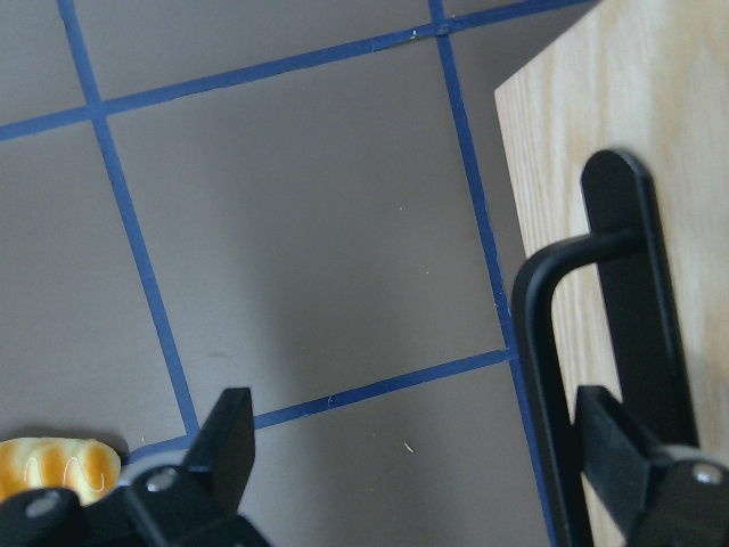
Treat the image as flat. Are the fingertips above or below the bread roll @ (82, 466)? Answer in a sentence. The fingertips appear above the bread roll @ (82, 466) in the image.
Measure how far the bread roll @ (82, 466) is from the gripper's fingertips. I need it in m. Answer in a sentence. The gap from the gripper tips to the bread roll @ (82, 466) is around 0.285 m.
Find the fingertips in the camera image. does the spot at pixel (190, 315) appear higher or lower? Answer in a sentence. In the camera image, the spot at pixel (190, 315) appears higher than the fingertips.
